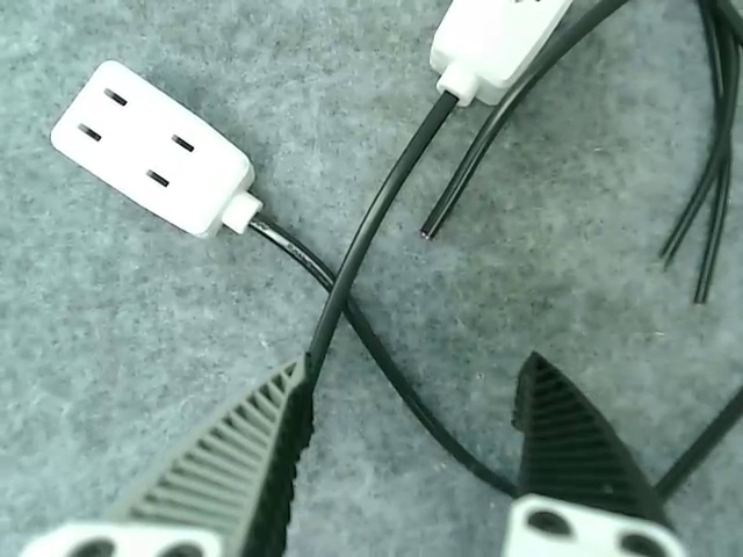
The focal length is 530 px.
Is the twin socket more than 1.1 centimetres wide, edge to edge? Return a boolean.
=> true
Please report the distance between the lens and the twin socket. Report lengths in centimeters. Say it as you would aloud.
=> twelve centimetres
